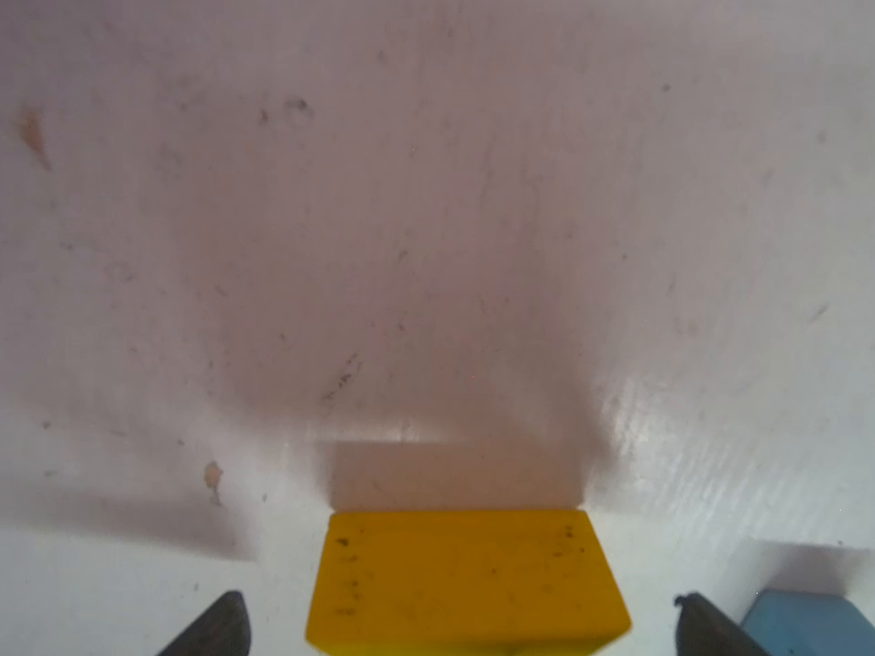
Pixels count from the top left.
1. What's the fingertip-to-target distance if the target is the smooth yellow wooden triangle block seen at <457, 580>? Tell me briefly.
Around 1.2 cm, I'd say.
